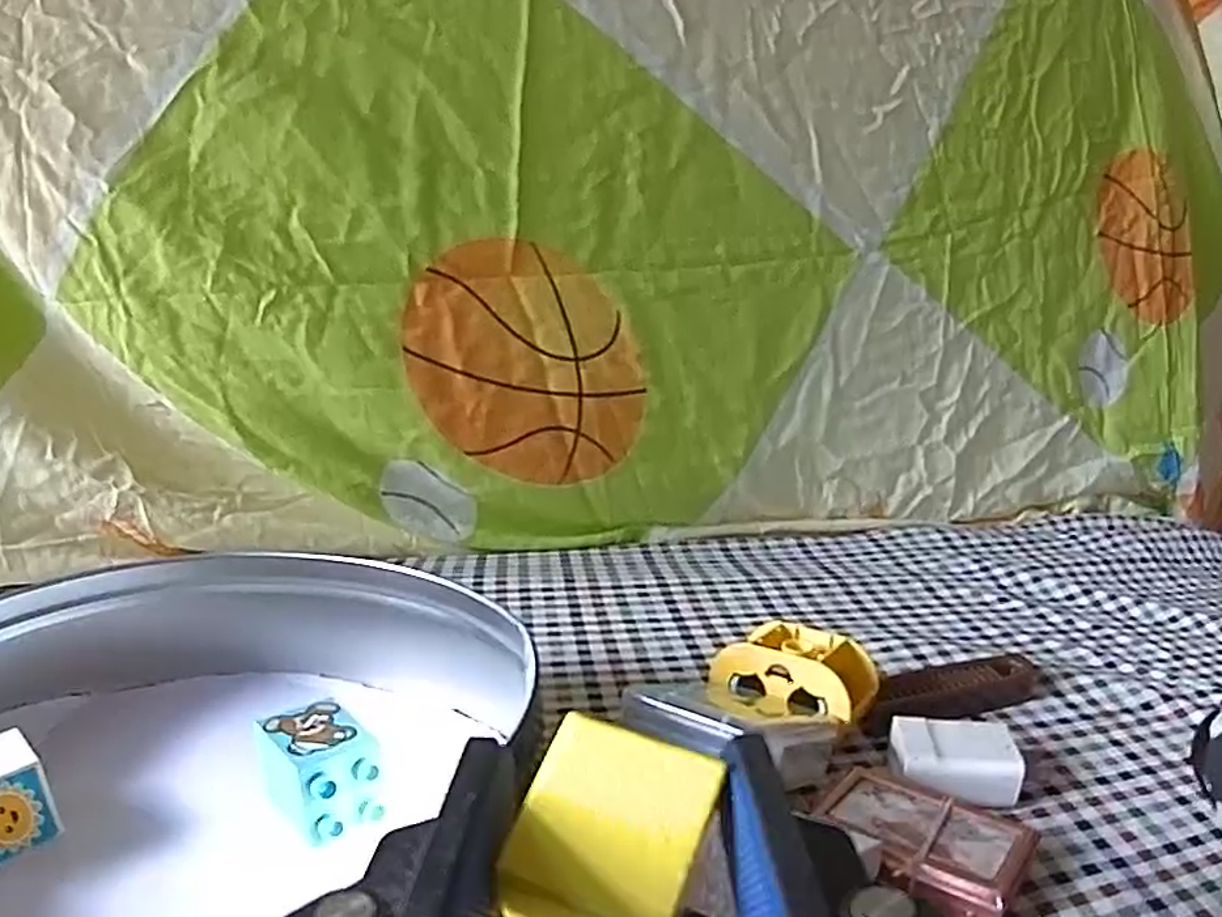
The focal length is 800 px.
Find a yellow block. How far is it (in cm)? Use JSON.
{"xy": [595, 864], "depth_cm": 10.0}
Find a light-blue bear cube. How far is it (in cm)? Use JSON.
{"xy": [319, 751], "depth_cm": 23.8}
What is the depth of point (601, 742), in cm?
11.2
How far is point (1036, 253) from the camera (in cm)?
54.4
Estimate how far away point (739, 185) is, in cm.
48.2
